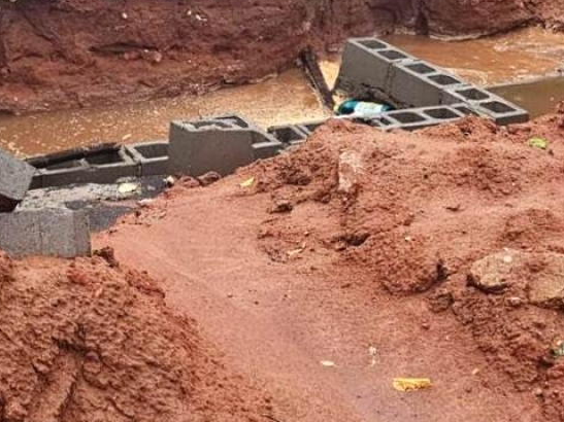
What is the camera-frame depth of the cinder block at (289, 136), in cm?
533.2
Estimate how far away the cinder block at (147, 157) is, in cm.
503.9
